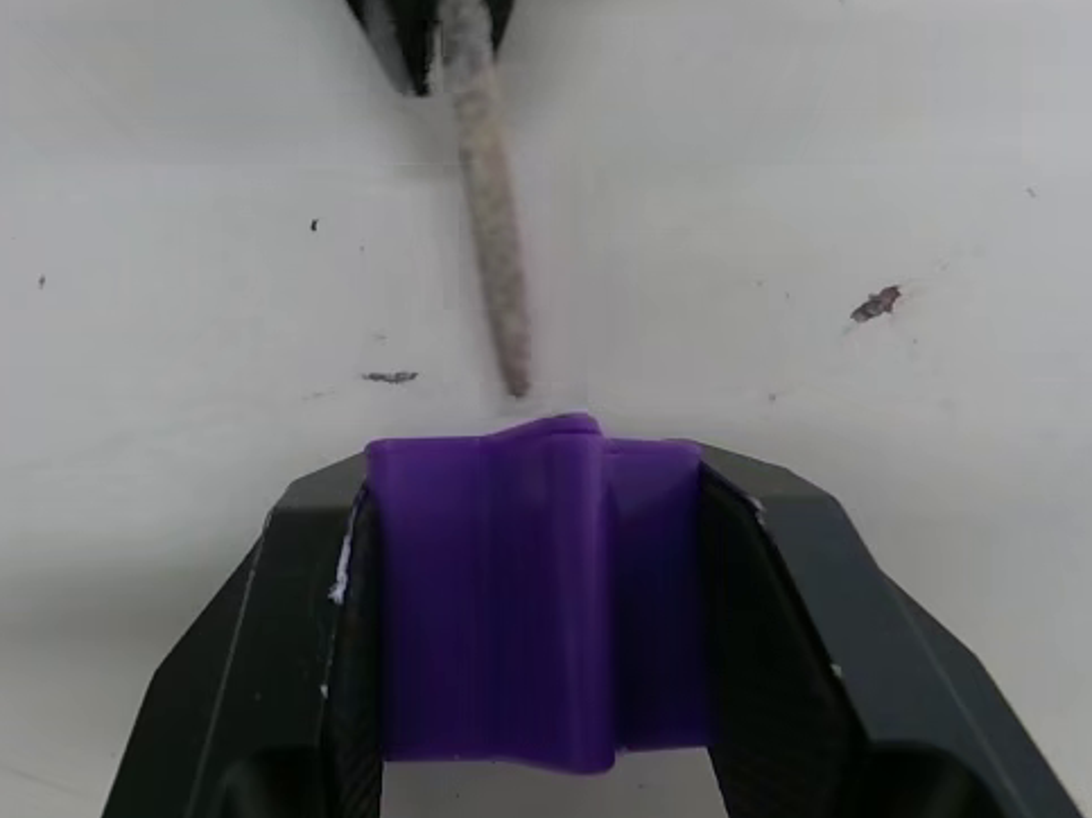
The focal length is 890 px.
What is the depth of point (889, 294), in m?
0.110
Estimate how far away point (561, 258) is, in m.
0.107
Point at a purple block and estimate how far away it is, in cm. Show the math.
Location: (541, 588)
Endpoints: (532, 424), (543, 765)
Span in the image = √((543 - 532)² + (765 - 424)²) = 341 px
Actual span ≈ 2.9 cm
Depth = focal length · actual span / span in the image = 890 · 2.9 / 341 = 7.6 cm
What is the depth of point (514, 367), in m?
0.105
